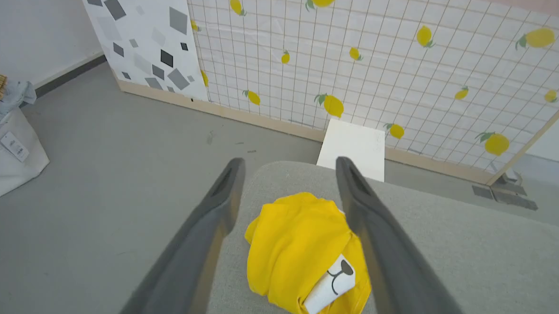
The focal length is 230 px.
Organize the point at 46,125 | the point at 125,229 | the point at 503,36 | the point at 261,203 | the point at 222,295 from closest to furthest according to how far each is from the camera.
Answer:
the point at 222,295 → the point at 261,203 → the point at 503,36 → the point at 125,229 → the point at 46,125

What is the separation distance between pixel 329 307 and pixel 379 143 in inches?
27.10

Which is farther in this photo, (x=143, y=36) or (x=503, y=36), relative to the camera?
(x=143, y=36)

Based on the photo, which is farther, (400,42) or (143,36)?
(143,36)

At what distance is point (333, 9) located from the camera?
2.158 feet

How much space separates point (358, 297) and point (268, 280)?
0.11 m

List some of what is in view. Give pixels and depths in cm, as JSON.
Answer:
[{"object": "garment", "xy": [291, 242], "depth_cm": 27.6}]

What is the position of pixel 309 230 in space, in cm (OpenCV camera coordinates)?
(3.7, 8.9, 28.1)

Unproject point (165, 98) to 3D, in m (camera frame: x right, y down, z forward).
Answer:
(-0.588, -0.302, 1.177)

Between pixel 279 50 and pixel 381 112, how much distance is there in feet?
1.42

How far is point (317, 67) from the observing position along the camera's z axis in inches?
31.50

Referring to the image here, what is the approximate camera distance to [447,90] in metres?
0.71

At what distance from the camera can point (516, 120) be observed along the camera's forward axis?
698mm

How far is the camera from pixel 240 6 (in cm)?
73.4

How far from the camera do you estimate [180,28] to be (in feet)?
2.80

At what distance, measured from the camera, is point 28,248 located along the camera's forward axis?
2.255ft

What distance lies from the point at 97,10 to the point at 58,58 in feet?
1.89

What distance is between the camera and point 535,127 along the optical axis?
693 mm
